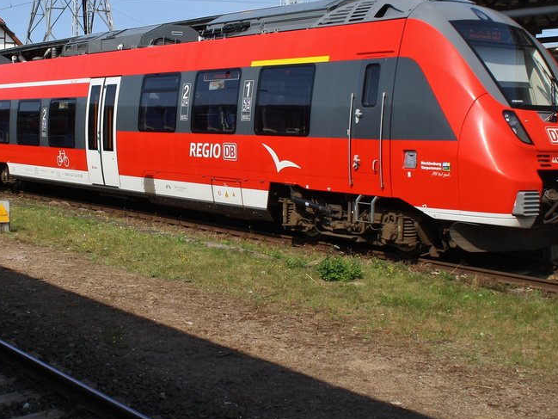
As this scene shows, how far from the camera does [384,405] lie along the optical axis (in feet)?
20.9

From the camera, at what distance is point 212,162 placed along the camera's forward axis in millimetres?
13507

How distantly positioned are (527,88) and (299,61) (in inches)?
125

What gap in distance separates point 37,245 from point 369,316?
6444 mm

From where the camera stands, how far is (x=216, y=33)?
14.3m

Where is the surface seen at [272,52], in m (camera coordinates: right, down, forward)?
(-0.09, -2.40, 12.37)

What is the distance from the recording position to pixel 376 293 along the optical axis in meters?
9.80

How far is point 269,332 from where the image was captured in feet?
27.1

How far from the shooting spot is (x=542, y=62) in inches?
440

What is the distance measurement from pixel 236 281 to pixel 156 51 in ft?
20.2

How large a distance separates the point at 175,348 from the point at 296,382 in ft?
4.59

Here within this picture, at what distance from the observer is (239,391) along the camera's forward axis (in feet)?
21.3

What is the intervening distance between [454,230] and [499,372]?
11.8 feet

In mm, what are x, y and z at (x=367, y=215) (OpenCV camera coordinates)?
(1219, 79, 11451)

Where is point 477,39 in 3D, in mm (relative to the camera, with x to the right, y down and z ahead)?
(2505, -2166, 10493)

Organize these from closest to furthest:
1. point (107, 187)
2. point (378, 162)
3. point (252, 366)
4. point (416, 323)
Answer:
point (252, 366), point (416, 323), point (378, 162), point (107, 187)

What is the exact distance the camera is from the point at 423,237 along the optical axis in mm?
11103

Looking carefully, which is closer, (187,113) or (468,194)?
(468,194)

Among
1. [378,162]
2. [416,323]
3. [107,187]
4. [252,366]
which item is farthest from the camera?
[107,187]

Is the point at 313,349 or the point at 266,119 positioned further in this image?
the point at 266,119

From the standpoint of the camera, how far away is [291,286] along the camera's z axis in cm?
1016

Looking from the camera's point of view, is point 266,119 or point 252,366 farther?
point 266,119

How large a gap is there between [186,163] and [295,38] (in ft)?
10.6
